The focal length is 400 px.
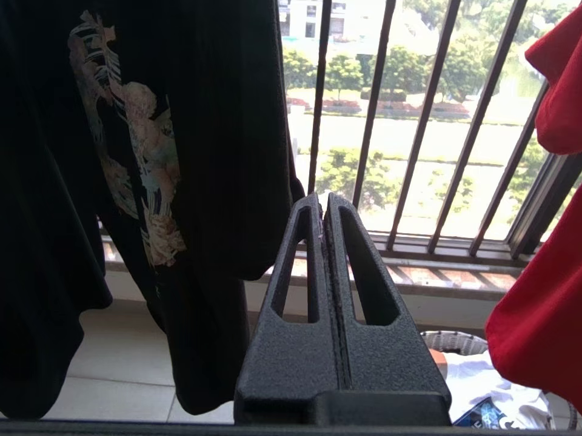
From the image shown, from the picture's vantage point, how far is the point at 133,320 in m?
1.341

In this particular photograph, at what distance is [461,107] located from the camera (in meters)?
1.028

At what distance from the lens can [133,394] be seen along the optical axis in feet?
3.878

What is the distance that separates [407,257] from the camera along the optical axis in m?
1.283

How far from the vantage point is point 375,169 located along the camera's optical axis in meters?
1.160

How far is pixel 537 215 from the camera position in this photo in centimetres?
117.6

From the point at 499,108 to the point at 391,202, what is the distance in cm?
38.6

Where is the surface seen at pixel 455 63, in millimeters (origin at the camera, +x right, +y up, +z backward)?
(397, 376, -960)

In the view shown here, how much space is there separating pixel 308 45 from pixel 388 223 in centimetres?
60.3

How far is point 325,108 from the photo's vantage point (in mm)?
1055

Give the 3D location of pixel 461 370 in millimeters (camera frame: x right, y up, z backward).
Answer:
(381, -344, -883)

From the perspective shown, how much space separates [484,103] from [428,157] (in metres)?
0.196

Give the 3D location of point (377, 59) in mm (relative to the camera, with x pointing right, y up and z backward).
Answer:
(208, 387, -963)

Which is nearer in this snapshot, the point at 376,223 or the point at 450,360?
the point at 450,360

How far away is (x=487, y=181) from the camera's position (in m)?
1.164

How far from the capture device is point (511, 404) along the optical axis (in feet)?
2.649

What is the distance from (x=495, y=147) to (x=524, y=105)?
127mm

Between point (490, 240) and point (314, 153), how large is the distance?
678 mm

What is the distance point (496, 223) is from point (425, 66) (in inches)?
23.29
